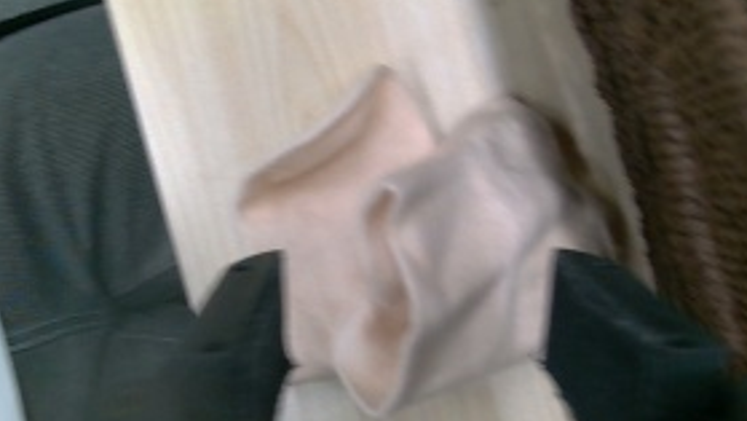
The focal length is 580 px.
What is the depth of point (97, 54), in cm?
33.8
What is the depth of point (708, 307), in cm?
13.7
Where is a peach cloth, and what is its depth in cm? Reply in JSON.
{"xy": [416, 226], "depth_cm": 15.9}
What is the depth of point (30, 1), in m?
1.019
